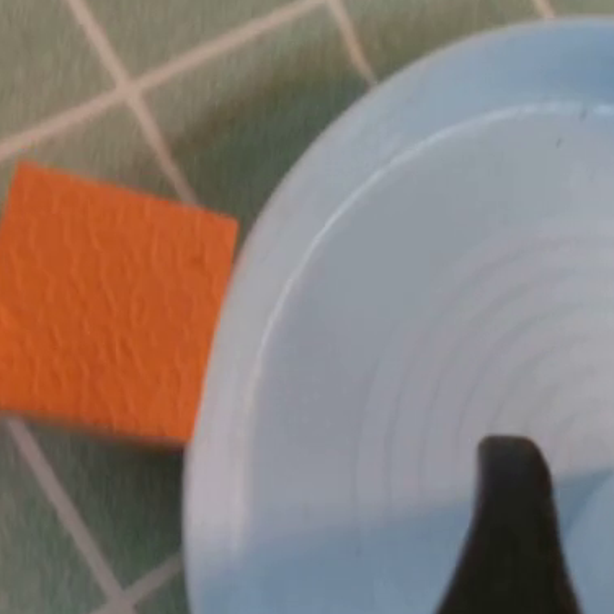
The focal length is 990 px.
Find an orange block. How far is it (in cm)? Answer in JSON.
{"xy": [100, 302], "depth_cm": 15.5}
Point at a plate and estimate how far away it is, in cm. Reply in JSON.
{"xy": [347, 353], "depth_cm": 19.9}
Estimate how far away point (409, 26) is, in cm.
22.6
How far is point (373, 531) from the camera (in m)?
0.19
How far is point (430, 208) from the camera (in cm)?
21.3
